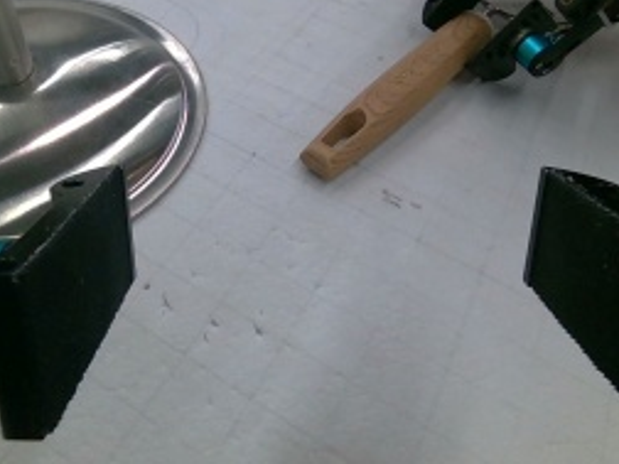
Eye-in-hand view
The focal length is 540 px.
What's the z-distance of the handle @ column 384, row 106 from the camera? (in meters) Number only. 0.214
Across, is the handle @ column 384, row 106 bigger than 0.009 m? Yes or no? Yes.
